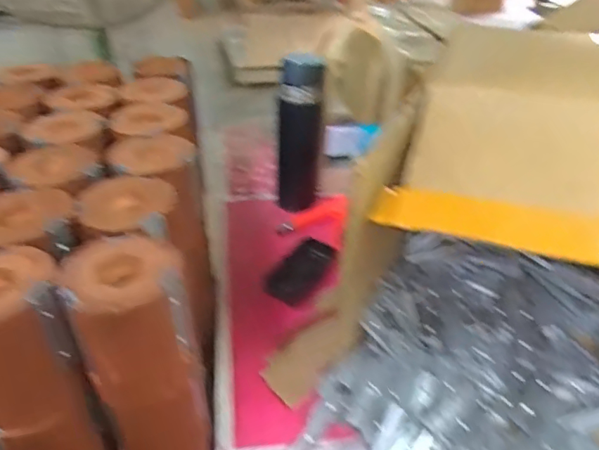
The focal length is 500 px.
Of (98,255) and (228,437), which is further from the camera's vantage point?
(228,437)

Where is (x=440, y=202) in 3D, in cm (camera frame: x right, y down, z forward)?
(11.0, -1.7, 39.0)

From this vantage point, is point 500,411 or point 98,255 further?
point 500,411

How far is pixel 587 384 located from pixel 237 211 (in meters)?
0.490

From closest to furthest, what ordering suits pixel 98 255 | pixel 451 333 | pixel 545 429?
1. pixel 98 255
2. pixel 545 429
3. pixel 451 333

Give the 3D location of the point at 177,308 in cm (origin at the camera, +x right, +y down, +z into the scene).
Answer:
(-8.3, 5.7, 34.3)

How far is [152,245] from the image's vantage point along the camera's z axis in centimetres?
35.0

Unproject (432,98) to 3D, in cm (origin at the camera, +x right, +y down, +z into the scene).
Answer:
(11.7, -11.1, 44.1)

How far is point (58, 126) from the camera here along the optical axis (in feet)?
1.719

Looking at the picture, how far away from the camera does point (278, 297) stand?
2.052 feet

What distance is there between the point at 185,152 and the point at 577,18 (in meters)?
0.917

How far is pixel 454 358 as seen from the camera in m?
0.533

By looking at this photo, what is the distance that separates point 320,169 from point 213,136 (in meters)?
0.286

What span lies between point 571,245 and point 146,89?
0.482m

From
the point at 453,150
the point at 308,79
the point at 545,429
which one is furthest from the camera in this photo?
the point at 308,79

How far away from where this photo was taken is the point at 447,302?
608 millimetres

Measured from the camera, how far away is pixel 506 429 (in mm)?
480

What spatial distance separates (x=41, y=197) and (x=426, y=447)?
39.7 cm

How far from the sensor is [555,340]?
0.561m

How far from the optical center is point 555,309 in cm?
61.9

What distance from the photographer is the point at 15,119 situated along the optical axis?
53.6cm

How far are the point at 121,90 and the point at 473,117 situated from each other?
1.331ft

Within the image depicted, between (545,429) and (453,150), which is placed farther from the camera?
(545,429)
